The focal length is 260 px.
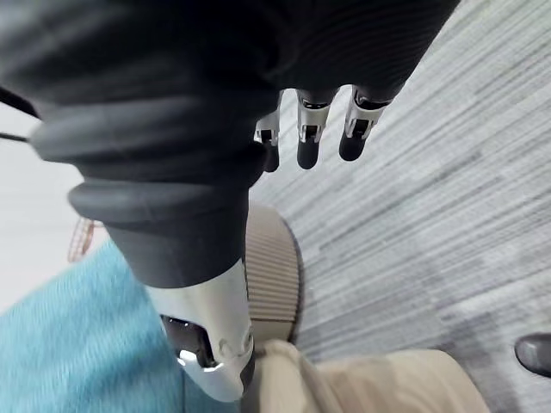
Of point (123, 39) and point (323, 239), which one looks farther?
point (323, 239)

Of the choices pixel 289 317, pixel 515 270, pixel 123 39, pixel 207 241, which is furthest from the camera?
pixel 289 317

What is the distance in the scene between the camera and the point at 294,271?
788mm

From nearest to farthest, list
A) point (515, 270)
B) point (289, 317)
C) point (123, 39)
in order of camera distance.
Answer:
1. point (123, 39)
2. point (515, 270)
3. point (289, 317)

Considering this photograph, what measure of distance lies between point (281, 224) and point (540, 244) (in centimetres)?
61.0

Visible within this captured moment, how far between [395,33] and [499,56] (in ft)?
2.502

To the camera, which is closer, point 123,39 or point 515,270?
point 123,39

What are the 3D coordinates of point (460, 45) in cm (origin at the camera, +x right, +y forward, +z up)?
(47.1, 63.0, 42.2)

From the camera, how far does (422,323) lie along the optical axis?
0.539 metres

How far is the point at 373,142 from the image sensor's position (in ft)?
2.377

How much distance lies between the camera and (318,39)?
6.0 cm

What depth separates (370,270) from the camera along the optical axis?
0.638m

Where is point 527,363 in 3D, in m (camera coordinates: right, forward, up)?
(0.435, 0.423, -0.247)

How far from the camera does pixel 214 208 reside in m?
0.062

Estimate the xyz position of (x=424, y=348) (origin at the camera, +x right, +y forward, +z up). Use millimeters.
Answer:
(314, 523, -266)

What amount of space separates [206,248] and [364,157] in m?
0.743

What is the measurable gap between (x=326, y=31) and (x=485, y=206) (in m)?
0.629

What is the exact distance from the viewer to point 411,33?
0.218ft

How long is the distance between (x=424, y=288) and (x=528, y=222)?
221mm

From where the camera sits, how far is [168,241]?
0.063 m

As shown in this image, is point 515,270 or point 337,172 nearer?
point 515,270

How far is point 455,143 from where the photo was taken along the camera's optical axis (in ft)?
1.922

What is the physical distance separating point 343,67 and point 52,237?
1.216 metres
